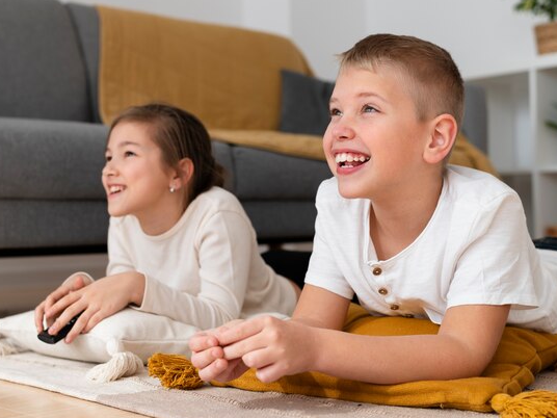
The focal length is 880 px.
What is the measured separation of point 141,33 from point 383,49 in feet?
7.00

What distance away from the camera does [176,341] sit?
60.5 inches

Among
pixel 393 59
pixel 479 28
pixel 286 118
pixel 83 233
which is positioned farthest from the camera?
pixel 479 28

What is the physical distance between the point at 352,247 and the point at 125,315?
438 mm

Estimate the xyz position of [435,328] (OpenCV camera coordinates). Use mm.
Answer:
(239, 181, 1347)

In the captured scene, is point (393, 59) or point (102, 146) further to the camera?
point (102, 146)

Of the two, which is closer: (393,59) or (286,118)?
(393,59)

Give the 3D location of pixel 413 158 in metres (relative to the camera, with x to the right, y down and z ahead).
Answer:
(0.19, -0.07, 1.25)

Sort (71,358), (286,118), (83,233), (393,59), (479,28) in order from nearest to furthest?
(393,59), (71,358), (83,233), (286,118), (479,28)

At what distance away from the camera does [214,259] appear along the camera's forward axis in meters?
1.72

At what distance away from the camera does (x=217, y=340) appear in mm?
1084

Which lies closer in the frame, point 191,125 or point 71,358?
point 71,358

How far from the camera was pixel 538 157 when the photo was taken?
3721mm

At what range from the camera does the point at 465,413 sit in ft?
3.63

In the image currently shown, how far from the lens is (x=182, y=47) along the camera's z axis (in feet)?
11.0

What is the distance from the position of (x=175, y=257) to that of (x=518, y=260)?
80 cm

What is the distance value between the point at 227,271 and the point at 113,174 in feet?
1.01

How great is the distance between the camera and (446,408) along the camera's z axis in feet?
3.72

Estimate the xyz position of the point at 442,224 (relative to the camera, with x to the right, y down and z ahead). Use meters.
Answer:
(0.23, 0.02, 1.27)

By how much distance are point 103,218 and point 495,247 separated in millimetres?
1346

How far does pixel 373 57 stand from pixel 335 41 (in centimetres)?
325

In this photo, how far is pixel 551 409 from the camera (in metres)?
1.02

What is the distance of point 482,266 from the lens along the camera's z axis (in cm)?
120
